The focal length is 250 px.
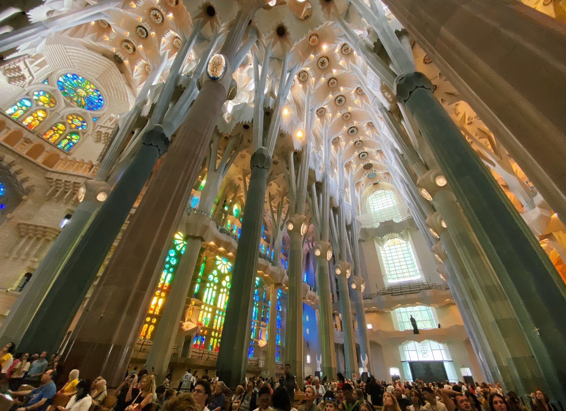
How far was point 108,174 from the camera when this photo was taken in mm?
10734

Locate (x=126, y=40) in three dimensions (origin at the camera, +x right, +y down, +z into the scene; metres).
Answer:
(-9.76, -10.28, 15.66)

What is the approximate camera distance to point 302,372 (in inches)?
381

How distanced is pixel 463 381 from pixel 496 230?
18073mm

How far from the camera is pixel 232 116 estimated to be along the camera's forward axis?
1353cm

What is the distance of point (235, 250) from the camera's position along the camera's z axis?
539 inches

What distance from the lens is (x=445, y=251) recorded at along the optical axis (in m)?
10.5

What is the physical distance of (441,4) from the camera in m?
2.42

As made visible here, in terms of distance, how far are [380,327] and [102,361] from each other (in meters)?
21.2

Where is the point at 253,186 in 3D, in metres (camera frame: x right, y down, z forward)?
(-1.01, -0.66, 8.57)

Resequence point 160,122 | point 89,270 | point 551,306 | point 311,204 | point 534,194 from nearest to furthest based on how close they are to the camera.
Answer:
1. point 551,306
2. point 89,270
3. point 160,122
4. point 534,194
5. point 311,204

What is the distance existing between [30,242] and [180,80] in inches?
488

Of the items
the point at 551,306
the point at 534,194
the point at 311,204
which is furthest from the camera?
the point at 311,204

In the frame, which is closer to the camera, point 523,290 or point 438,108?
point 523,290

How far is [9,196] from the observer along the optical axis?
45.9ft

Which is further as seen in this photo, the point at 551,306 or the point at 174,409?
the point at 551,306

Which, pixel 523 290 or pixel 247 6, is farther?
pixel 247 6

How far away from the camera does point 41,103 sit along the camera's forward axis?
1622cm

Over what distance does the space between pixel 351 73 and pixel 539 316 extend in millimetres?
16474

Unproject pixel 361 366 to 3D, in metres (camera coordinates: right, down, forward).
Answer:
(4.98, 10.18, 15.86)

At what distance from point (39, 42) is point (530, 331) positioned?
21985 mm

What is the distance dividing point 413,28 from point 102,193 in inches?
445

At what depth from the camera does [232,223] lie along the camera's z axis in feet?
57.7
